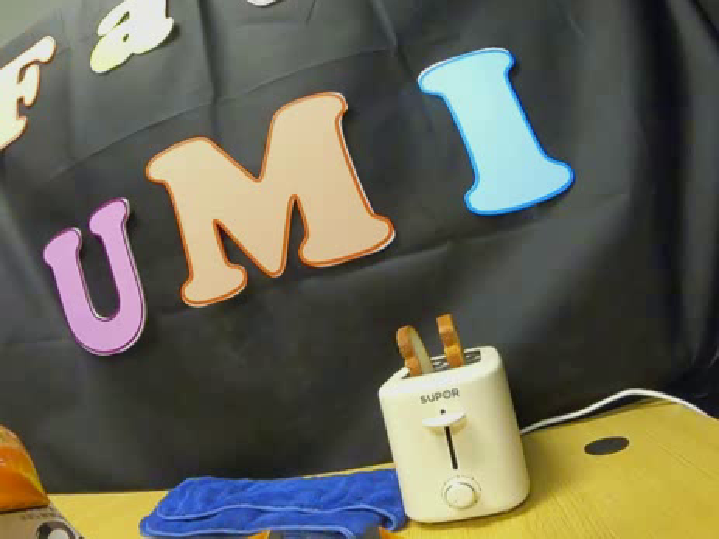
**Given 100 centimeters, is the point at (x=482, y=285) nearer the camera than that? Answer yes or no.**
Yes.

**In this picture, how far from the camera is the point at (x=673, y=56)?**
60.7 centimeters.

**At what distance from the camera does the point at (x=208, y=191) appear?**
84.0 centimeters.

**Tell me the distance from the camera to the point at (x=258, y=510).**
47.6 centimeters.

**What distance is the point at (x=528, y=367) from the camera at?**
65.7 centimeters.

**From the viewpoint of this shot, is the point at (x=449, y=493) under 26 centimeters away? Answer yes or no.**
No.

**I'd like the distance from the camera to the point at (x=712, y=302).**
56.4 centimeters.

